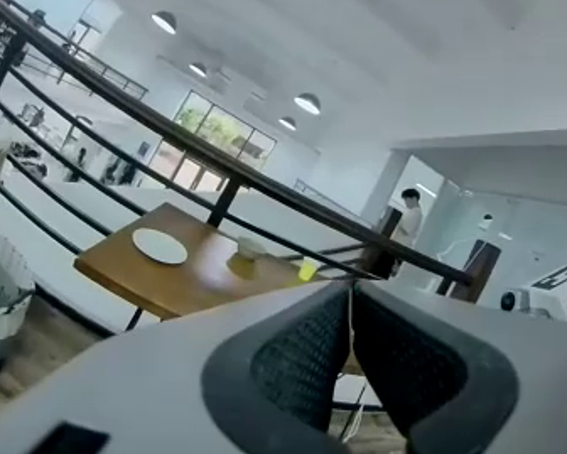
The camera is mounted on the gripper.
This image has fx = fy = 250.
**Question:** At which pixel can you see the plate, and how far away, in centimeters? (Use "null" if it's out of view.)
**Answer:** (161,248), 71.5 cm

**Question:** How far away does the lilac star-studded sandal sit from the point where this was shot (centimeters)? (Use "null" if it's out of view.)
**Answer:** null

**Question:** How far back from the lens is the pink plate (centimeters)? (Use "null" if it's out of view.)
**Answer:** null

